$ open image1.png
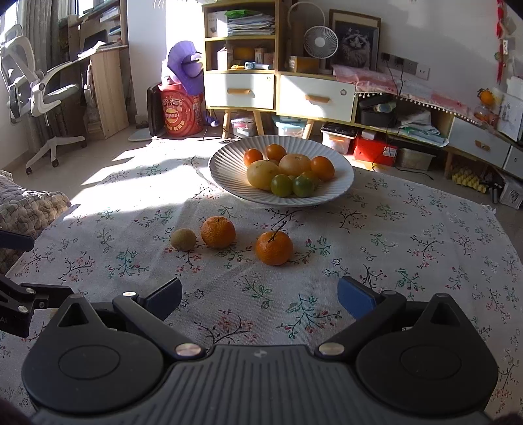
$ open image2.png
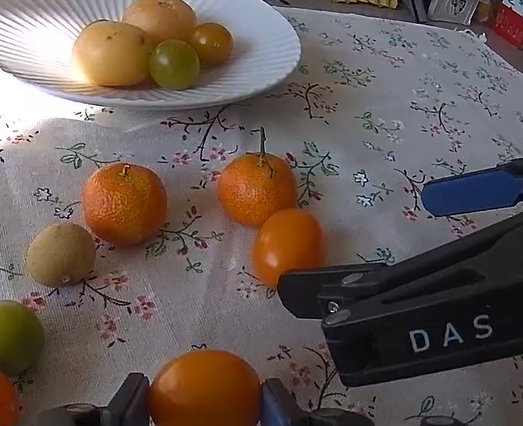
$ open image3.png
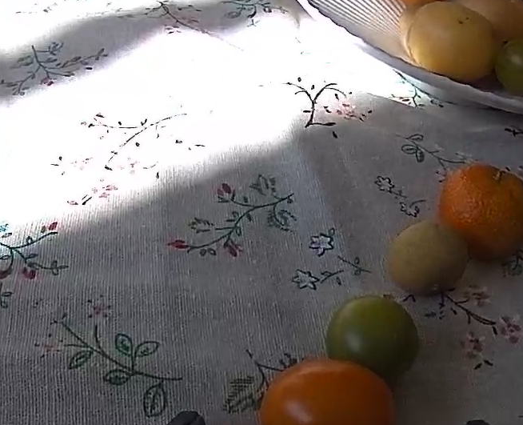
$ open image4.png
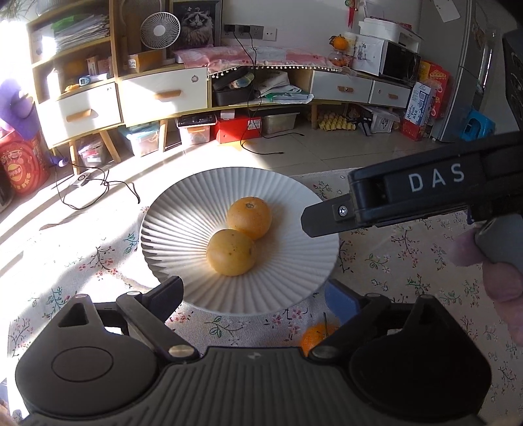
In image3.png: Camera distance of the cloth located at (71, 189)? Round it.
about 9 inches

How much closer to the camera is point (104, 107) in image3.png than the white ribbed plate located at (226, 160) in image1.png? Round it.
4 inches

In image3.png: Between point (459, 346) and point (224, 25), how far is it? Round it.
about 9 inches

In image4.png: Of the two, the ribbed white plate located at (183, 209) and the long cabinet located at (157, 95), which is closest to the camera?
the ribbed white plate

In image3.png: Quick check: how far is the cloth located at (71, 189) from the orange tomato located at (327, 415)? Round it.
about 5 inches

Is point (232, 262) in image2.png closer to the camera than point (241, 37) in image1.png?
yes

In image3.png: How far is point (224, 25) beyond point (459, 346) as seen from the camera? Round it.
about 5 inches

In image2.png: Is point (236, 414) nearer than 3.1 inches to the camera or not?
no

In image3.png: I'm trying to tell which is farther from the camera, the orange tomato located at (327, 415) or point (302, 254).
point (302, 254)

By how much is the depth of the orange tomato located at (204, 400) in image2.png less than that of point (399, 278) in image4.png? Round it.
5 inches

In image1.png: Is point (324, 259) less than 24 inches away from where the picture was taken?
yes

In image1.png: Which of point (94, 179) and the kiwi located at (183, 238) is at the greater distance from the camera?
point (94, 179)

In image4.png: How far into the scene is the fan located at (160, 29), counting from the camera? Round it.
about 29 inches

